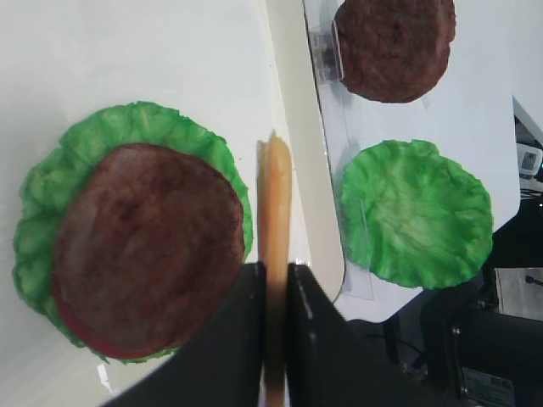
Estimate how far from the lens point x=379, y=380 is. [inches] Approximately 2.6 inches
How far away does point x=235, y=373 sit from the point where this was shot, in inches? Approximately 2.6 inches
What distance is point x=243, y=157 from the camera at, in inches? Approximately 10.4 inches
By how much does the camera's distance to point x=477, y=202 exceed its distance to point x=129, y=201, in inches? Approximately 4.2 inches
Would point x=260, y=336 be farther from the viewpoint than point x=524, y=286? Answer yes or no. No
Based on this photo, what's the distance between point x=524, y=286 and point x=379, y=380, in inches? Approximately 121.3 inches
